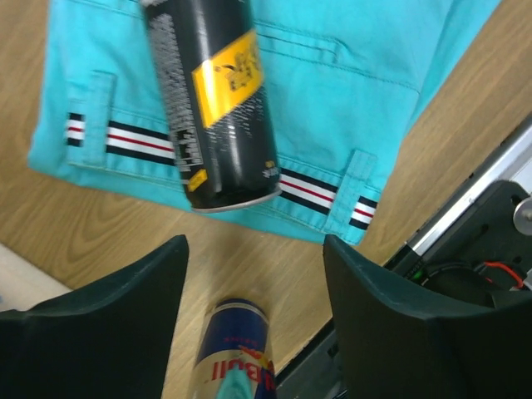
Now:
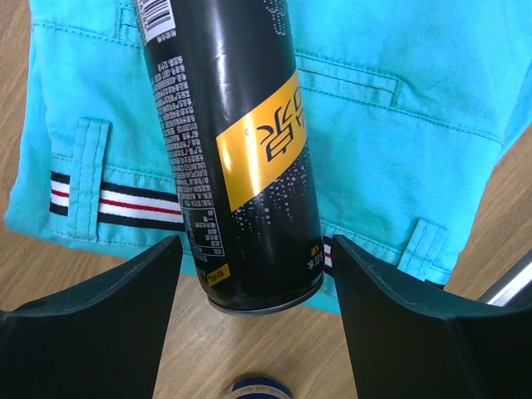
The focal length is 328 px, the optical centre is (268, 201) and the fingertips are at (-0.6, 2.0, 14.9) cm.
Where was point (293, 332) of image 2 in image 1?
[265, 260]
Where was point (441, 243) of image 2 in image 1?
[372, 167]
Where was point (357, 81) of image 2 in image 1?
[306, 44]
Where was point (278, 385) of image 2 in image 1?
[253, 304]
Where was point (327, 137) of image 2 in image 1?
[284, 89]
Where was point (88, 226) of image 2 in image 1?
[98, 154]
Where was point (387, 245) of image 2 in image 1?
[332, 172]
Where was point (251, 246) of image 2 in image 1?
[221, 155]
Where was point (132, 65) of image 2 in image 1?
[132, 31]
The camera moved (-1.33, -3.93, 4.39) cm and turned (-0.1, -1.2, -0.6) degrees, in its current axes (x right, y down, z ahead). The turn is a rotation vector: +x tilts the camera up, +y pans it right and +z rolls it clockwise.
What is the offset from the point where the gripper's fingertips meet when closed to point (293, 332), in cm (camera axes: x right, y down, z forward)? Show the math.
Same point in image 1: (265, 260)
Lens distortion: small
Corrected for the turn = (265, 260) rotated by (0.1, 1.2, 0.6) degrees = (271, 259)
Shift in y = 259 - 332 = -73 px
Pixels from centre = 259 - 201 = 58 px
Depth = (focal length * move down - pixels from centre * move ahead) / shift = (328 * (-3.93) - 58 * 4.39) / (-73) = (-1289.04 - 254.62) / (-73) = -1543.66 / (-73) = 21.1 cm
Right of the camera = (x - centre x) * depth / focal length = (293 - 268) * 21.1 / 328 = 1.6 cm
Down from the camera = (y - centre y) * depth / focal length = (332 - 201) * 21.1 / 328 = 8.4 cm
From the fingertips = (right, down, depth) - fingertips = (1.6, 8.4, 21.1) - (-0.6, 2.0, 14.9) = (2.2, 6.4, 6.2) cm
Would the fingertips close on that exact spot? no
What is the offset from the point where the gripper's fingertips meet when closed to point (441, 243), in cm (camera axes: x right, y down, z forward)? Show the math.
Same point in image 1: (372, 167)
Lens distortion: small
Corrected for the turn = (372, 167) rotated by (0.1, 1.2, 0.6) degrees = (380, 167)
Shift in y = 167 - 243 = -76 px
Pixels from centre = 167 - 201 = -34 px
Depth = (focal length * move down - pixels from centre * move ahead) / shift = (328 * (-3.93) - (-34) * 4.39) / (-76) = (-1289.04 - (-149.26)) / (-76) = -1139.78 / (-76) = 15.0 cm
Right of the camera = (x - centre x) * depth / focal length = (441 - 268) * 15.0 / 328 = 7.9 cm
Down from the camera = (y - centre y) * depth / focal length = (243 - 201) * 15.0 / 328 = 1.9 cm
From the fingertips = (right, down, depth) - fingertips = (7.9, 1.9, 15.0) - (-0.6, 2.0, 14.9) = (8.5, -0.1, 0.1) cm
Would the fingertips close on that exact spot? no
